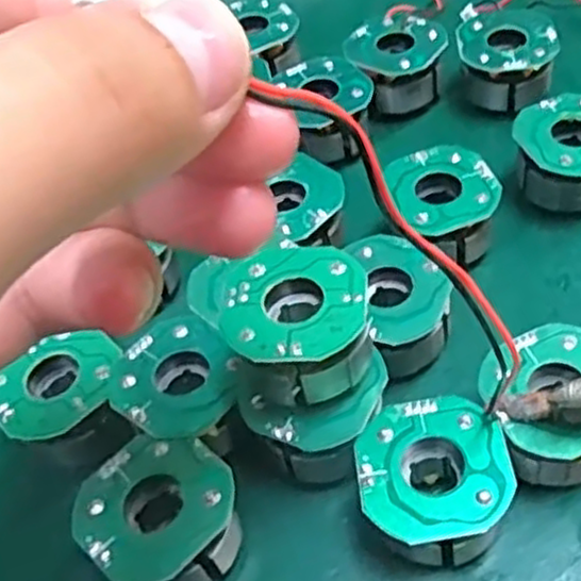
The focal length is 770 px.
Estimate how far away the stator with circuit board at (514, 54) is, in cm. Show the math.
Edge pixels: (507, 8), (507, 113)
True size ≈ 3.4 cm
Size in pixels = 113 - 8 = 105 px
Distance from the camera = focal length · true size / size in pixels = 770 · 3.4 / 105 = 24.9 cm
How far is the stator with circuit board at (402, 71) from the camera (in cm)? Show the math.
Edge pixels: (342, 46), (447, 45)
True size ≈ 3.4 cm
Size in pixels = √((447 - 342)² + (46 - 45)²) = 105 px
Distance from the camera = focal length · true size / size in pixels = 770 · 3.4 / 105 = 24.9 cm
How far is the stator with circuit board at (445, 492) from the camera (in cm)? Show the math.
Edge pixels: (437, 397), (436, 567)
True size ≈ 3.5 cm
Size in pixels = √((437 - 436)² + (567 - 397)²) = 170 px
Distance from the camera = focal length · true size / size in pixels = 770 · 3.5 / 170 = 15.9 cm
